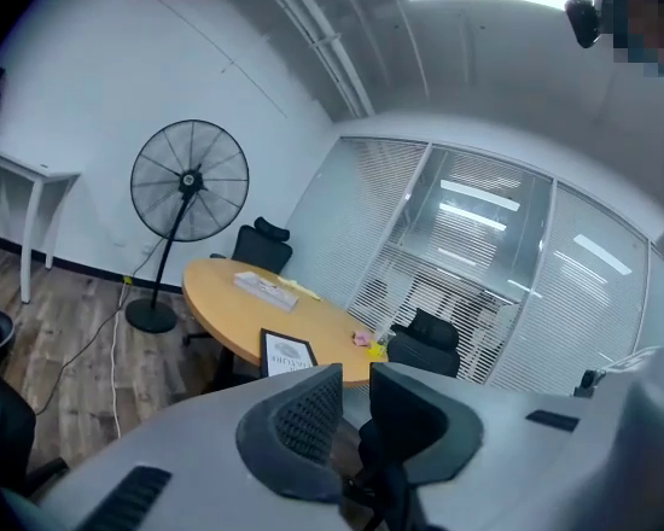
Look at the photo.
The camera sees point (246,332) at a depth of 0.5 m.
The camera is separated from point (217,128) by 1.0 m.
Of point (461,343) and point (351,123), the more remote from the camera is point (351,123).
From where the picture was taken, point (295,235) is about 1.9 m away.
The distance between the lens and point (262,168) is 1.7 m.
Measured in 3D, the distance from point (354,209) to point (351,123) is 1.3 m.
